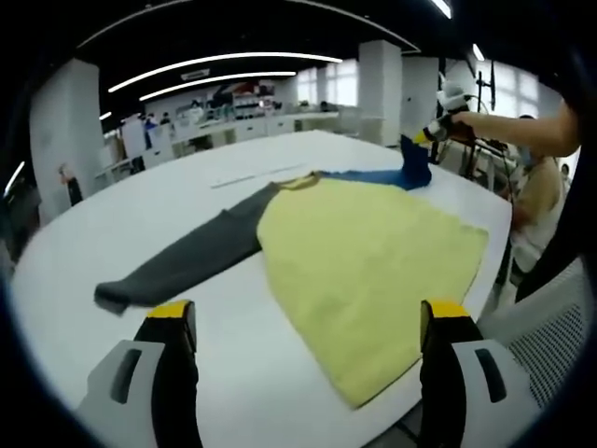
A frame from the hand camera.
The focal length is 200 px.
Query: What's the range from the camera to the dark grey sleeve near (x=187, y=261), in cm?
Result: 25.1 centimeters
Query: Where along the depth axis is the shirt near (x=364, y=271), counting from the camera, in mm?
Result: 236 millimeters
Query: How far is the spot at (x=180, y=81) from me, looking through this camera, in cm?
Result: 391.6 centimeters
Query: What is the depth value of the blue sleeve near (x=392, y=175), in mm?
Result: 511 millimeters
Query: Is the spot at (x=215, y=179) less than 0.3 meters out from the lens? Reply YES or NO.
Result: NO
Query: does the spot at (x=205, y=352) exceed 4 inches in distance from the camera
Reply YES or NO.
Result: YES
